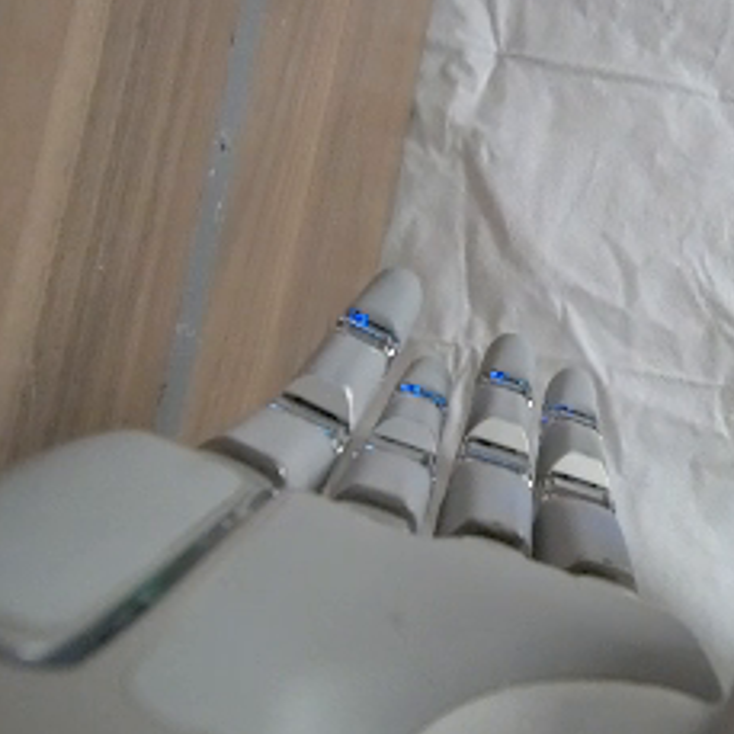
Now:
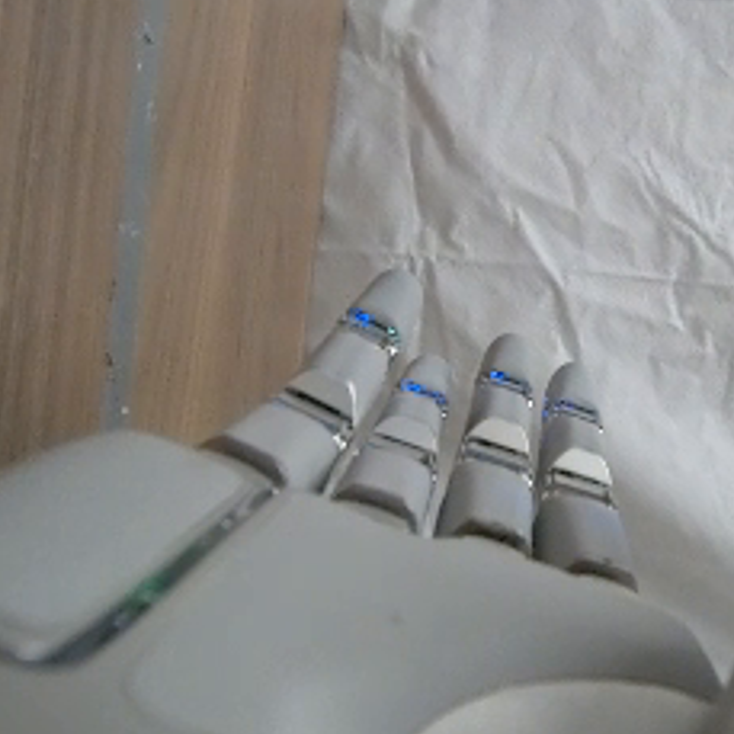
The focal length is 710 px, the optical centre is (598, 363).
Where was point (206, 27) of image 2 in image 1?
[281, 128]
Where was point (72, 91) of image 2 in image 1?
[144, 200]
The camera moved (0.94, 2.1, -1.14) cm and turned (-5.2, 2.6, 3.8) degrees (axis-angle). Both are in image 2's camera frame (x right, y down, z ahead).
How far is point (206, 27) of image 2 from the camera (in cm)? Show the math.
Match in image 1: (281, 128)
Lens distortion: small, but non-square pixels can throw off triangulation
Estimated depth ≈ 29.4 cm
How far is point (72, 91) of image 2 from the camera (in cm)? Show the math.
Match in image 1: (144, 200)
Lens distortion: small, but non-square pixels can throw off triangulation
Estimated depth ≈ 21.0 cm
